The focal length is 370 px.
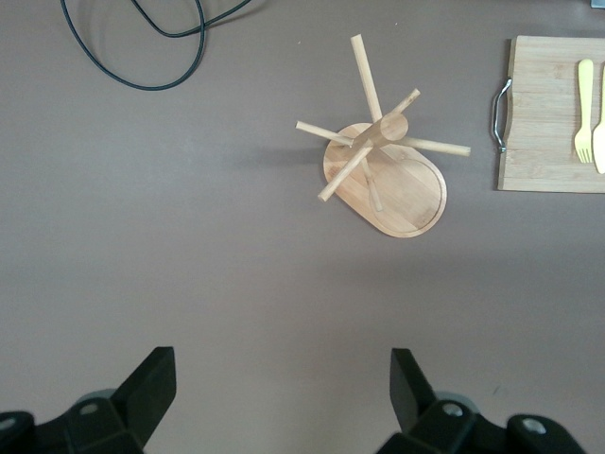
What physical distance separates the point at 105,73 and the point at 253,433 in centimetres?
65.9

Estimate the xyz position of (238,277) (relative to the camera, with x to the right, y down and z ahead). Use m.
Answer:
(-0.113, 0.079, 0.619)

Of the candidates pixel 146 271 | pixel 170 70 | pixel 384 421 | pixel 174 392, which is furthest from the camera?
pixel 384 421

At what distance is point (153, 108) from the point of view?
0.581 meters

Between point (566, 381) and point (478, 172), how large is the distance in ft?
1.360

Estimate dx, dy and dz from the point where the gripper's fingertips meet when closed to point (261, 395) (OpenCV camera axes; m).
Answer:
(-0.068, 0.230, 0.483)

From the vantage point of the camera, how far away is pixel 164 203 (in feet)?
1.971

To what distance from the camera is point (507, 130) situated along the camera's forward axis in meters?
0.586

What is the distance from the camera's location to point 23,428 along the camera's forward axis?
99mm

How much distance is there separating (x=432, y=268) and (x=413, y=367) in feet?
1.710

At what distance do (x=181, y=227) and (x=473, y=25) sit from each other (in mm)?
569

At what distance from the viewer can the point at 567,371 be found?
0.652m

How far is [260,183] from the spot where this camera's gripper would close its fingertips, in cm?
46.1

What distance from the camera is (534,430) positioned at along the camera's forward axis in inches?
3.70

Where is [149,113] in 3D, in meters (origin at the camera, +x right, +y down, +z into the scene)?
(-0.249, -0.187, 0.582)

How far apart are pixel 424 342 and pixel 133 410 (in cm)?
60.2

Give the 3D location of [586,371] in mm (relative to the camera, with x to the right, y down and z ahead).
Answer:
(504, 252, 653)

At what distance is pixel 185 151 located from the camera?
59.1 cm

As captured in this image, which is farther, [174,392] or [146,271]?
[146,271]

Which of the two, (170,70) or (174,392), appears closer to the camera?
(174,392)

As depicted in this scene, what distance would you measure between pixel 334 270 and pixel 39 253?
1.622ft

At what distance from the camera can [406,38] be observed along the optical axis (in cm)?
57.5

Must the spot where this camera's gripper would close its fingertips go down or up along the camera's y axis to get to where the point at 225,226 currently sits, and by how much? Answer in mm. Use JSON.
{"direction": "up", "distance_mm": 70}

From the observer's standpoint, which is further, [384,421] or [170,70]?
[384,421]

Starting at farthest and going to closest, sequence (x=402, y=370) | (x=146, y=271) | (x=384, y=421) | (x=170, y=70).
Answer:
(x=384, y=421) > (x=146, y=271) > (x=170, y=70) > (x=402, y=370)

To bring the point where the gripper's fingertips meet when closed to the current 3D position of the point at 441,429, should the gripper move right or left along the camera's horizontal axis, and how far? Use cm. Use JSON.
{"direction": "right", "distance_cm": 4.7}

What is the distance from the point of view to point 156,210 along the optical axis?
0.602m
